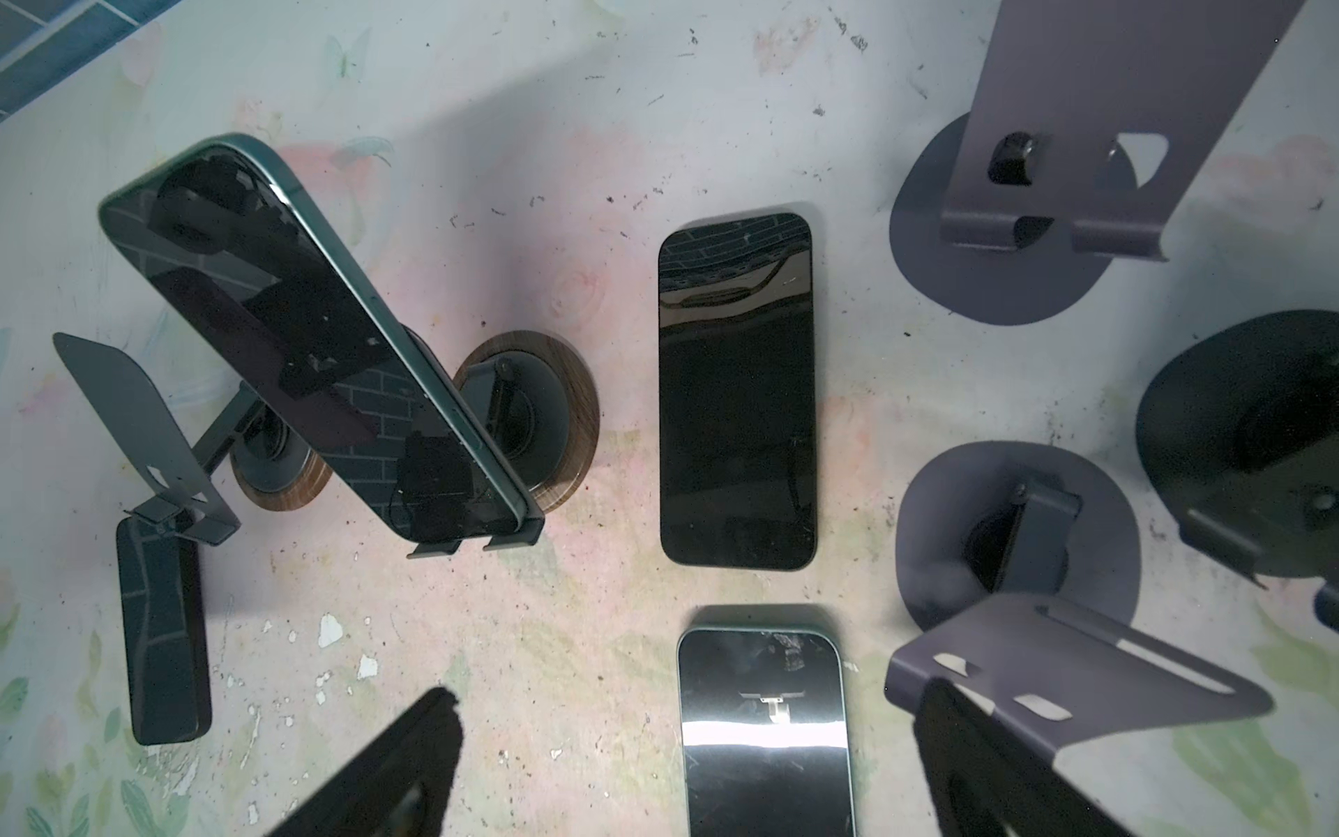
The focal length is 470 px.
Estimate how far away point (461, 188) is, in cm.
27.7
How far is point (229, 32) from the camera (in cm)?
34.8
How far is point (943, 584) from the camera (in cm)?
19.3
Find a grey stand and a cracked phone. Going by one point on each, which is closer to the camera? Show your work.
Grey stand: pixel (1095, 71), depth ≈ 12.1 cm
Cracked phone: pixel (760, 681), depth ≈ 20.4 cm
Comparison: 12.1 < 20.4
Closer to the camera: grey stand
